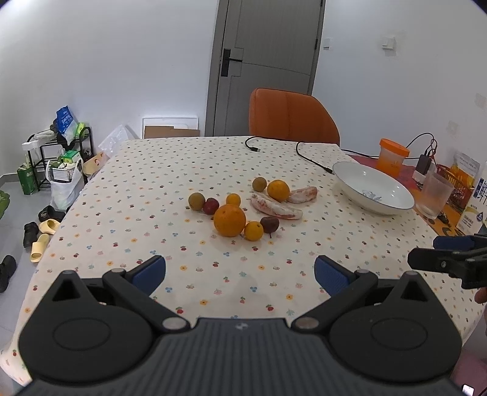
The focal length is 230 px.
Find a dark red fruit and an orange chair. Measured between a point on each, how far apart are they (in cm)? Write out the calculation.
Dark red fruit: pixel (269, 224), depth ≈ 30.6 cm
Orange chair: pixel (292, 117), depth ≈ 86.8 cm
Difference across the image ≈ 41.6 cm
Depth difference = 86.8 − 30.6 = 56.2 cm
Distance = √(difference across the image² + depth difference²) = √(41.6² + 56.2²) = 69.9 cm
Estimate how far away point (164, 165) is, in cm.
46.0
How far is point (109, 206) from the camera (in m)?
0.314
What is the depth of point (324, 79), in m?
1.574
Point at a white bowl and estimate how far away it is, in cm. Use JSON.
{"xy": [373, 188], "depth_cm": 48.2}
